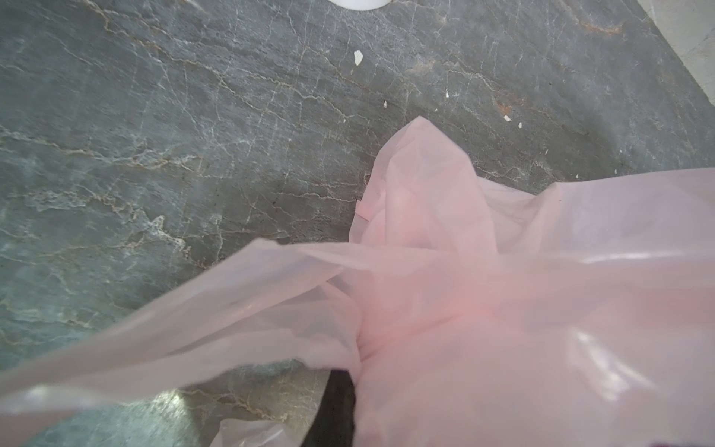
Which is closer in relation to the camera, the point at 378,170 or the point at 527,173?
the point at 378,170

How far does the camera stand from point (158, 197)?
0.123 meters

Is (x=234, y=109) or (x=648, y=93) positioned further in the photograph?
(x=648, y=93)

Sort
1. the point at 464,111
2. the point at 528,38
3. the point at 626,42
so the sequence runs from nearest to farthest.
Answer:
the point at 464,111 < the point at 528,38 < the point at 626,42

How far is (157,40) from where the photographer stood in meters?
0.132

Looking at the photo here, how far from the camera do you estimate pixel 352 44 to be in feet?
0.551

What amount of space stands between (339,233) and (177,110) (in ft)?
0.345

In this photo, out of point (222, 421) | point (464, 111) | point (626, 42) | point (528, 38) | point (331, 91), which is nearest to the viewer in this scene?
point (222, 421)

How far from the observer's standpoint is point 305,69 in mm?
155

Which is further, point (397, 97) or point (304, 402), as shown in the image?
point (397, 97)

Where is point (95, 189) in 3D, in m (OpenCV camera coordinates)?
(-0.122, -0.010, 0.116)

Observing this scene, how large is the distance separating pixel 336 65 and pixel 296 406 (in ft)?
0.614

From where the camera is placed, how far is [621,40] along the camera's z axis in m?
0.276

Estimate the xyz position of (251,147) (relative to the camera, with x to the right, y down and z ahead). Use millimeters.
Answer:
(-59, -34, 139)

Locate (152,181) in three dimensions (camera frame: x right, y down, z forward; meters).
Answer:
(-0.101, -0.014, 0.123)

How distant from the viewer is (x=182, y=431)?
0.374ft

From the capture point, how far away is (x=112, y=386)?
4.26 inches

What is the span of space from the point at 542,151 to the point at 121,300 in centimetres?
29.5

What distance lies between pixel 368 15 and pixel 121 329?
0.722 feet

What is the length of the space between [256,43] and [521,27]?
0.229m

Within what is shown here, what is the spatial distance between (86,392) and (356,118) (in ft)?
0.591

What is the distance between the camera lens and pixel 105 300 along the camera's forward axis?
112 millimetres

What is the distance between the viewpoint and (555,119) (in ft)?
0.731
